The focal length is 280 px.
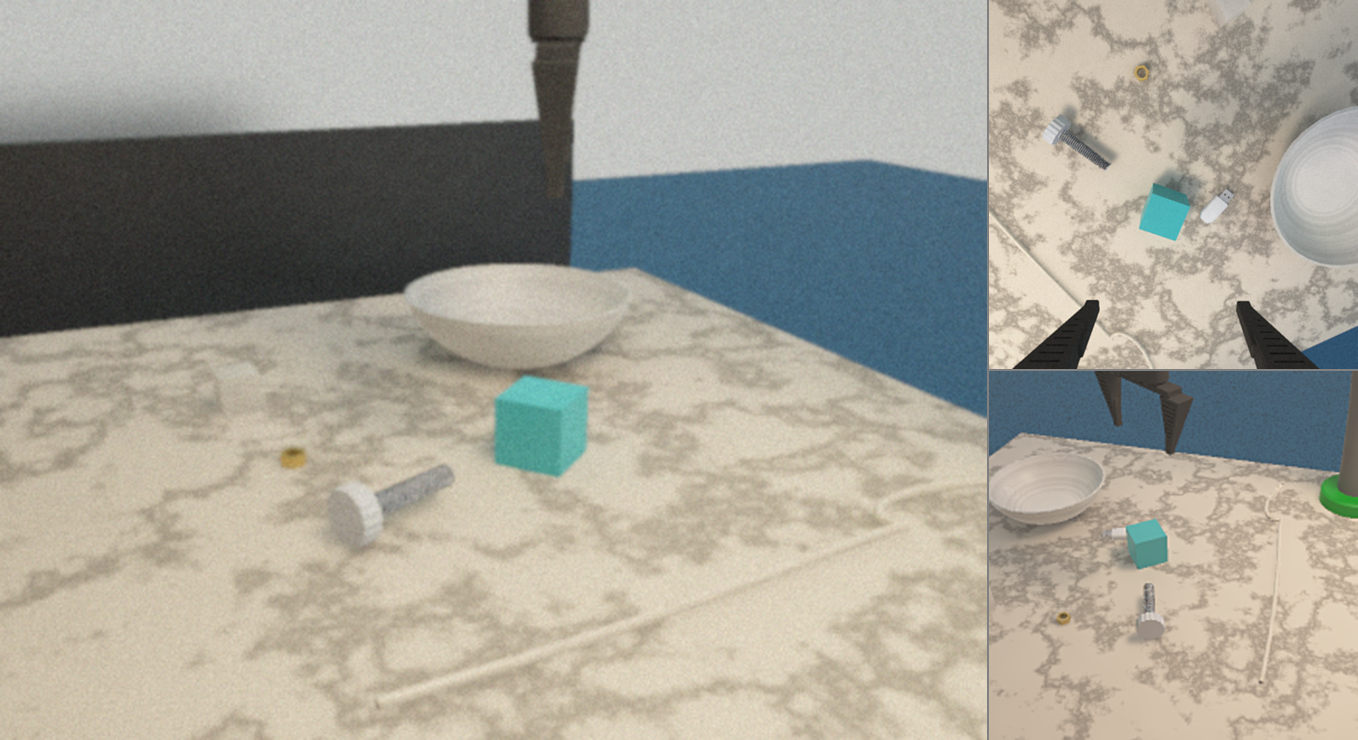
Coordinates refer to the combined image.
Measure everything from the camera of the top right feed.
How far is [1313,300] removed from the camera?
1.150ft

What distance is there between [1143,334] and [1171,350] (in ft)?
0.143

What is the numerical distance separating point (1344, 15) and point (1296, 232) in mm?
218

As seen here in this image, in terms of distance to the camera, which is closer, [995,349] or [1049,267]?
[1049,267]

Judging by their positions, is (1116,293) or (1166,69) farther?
(1116,293)

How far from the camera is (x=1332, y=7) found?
0.262 meters

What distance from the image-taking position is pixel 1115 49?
0.860 feet

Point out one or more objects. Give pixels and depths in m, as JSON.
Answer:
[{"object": "nut", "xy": [1141, 68], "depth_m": 0.263}, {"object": "block", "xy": [1164, 212], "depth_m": 0.267}, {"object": "plug", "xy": [1216, 206], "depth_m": 0.300}, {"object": "bowl", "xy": [1320, 192], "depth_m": 0.307}, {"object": "bolt", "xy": [1061, 133], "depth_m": 0.261}]

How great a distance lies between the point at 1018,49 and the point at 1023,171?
0.117 m

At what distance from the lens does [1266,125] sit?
28.9 cm

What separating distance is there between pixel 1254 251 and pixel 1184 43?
23.8 cm

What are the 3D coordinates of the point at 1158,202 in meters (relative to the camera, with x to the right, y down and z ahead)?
(-0.015, 0.017, 0.264)

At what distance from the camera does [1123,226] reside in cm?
31.0

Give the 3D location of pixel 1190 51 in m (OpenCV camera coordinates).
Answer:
(0.017, -0.128, 0.266)

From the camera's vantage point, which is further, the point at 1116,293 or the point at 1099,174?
the point at 1116,293

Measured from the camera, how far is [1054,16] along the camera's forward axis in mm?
252

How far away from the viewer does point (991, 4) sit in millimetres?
247

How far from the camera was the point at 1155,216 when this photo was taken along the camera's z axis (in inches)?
10.53
